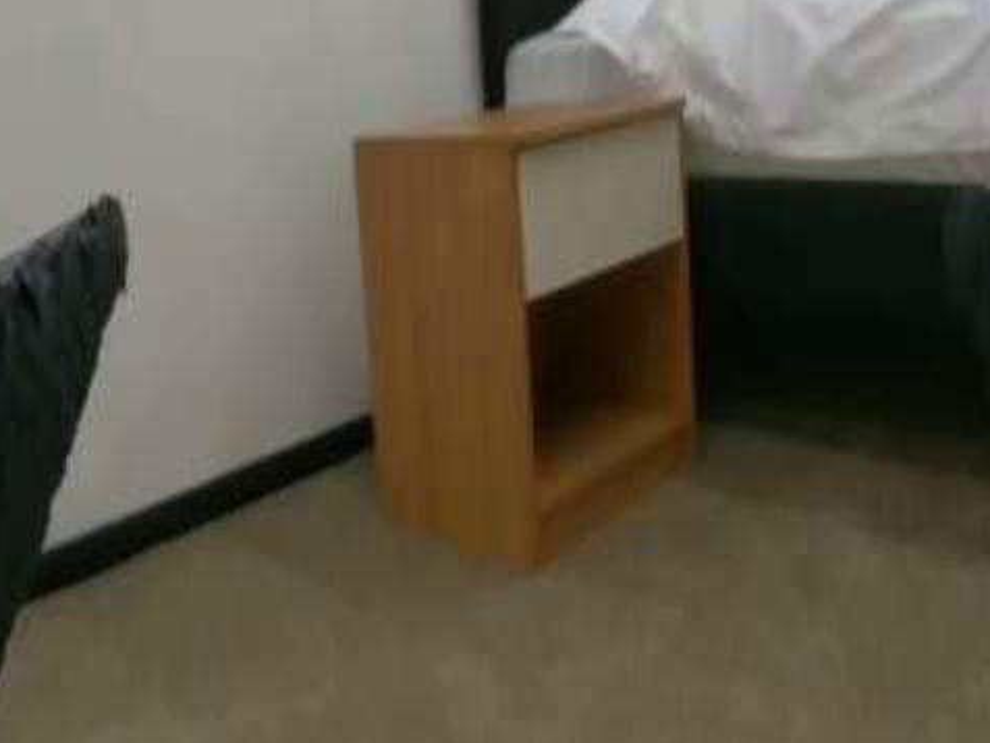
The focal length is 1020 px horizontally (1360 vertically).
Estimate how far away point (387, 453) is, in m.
1.541
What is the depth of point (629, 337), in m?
1.628
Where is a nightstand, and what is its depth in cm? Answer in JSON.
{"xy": [524, 231], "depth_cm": 129.7}
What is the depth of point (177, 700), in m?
1.168
